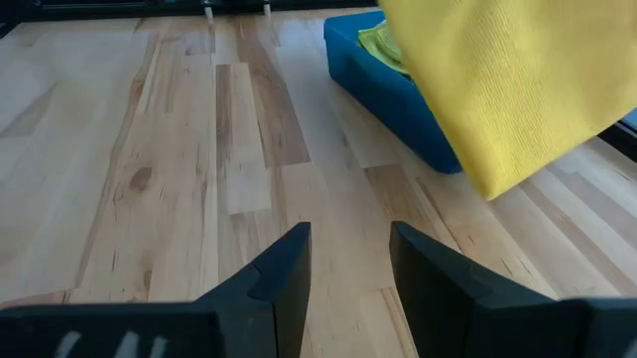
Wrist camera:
pointing line of jaws within 3cm of the bin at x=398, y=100
no

How far must I translate sideways so my jaws align with the yellow towel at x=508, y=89? In cm, please.
right by 10.2cm

From the fingertips, how far forward (along the gripper axis) is the yellow towel? In cm, please.
11.0cm

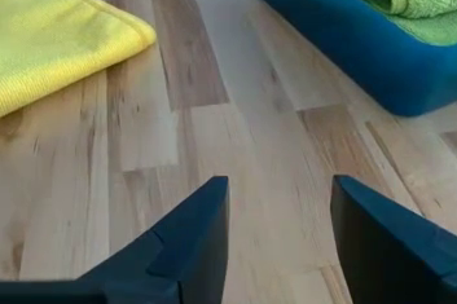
How far must I translate sideways so my jaws align with the blue-walled bin at x=392, y=57? In cm, please.
right by 8.5cm

From the fingertips, how far forward (along the gripper axis) is the blue-walled bin at x=392, y=57? In cm, please.
18.0cm

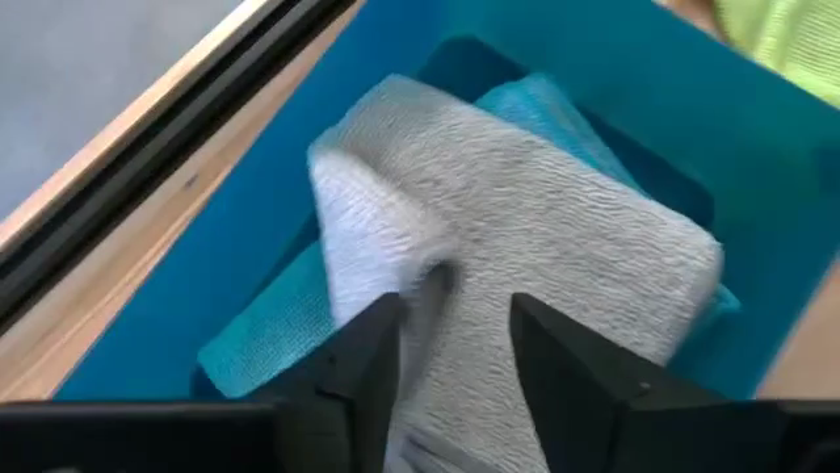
How far must I translate sideways so my jaws align with the grey towel at x=525, y=224? In cm, please.
right by 2.8cm

From the fingertips, how far forward (along the gripper axis) is the grey towel at x=525, y=224? In cm, please.
5.5cm

